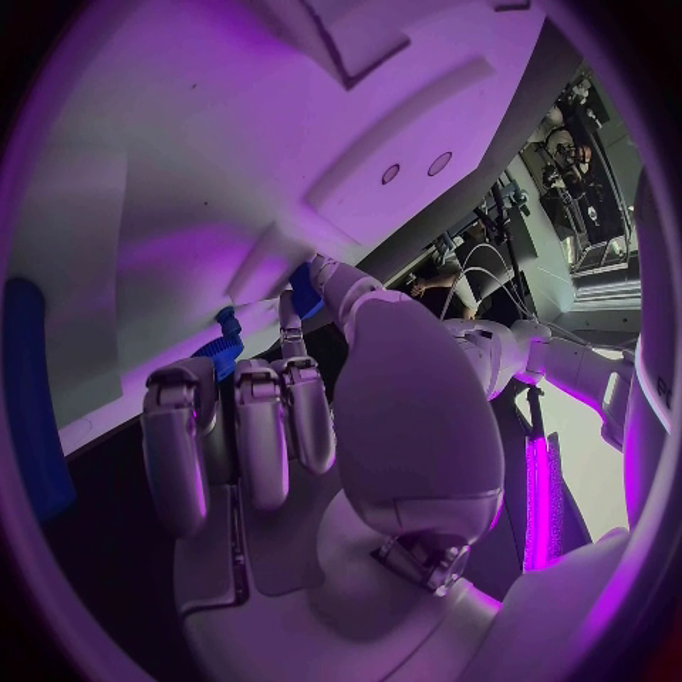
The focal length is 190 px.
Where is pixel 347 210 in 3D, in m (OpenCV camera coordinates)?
(0.006, -0.060, 0.101)

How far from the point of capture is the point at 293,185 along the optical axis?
0.232 feet

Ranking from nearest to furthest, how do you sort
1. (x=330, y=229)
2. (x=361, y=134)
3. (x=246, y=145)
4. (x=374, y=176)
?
(x=246, y=145)
(x=361, y=134)
(x=374, y=176)
(x=330, y=229)

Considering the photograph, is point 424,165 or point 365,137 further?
point 424,165

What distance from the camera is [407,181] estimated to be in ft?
0.348

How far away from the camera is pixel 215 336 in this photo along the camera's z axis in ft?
0.461

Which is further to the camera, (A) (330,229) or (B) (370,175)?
(A) (330,229)

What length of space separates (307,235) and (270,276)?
0.101 feet

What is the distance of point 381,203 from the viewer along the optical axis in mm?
118

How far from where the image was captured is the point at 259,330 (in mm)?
211

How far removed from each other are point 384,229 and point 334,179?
0.343 feet

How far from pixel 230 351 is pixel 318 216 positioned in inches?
4.79

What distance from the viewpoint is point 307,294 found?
124 mm

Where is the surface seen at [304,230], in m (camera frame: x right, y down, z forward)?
(-0.018, -0.049, 0.100)

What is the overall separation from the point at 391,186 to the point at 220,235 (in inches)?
3.90

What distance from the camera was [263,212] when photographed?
0.073 metres

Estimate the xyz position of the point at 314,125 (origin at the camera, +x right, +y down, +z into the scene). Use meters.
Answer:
(-0.007, -0.060, 0.050)

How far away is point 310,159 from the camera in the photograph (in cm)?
6.4

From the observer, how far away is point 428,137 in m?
0.073

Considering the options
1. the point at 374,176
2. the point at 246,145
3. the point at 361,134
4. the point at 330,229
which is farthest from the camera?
the point at 330,229

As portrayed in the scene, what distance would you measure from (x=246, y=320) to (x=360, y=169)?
5.34 inches

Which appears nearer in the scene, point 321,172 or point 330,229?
point 321,172

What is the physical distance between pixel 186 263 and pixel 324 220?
75 mm
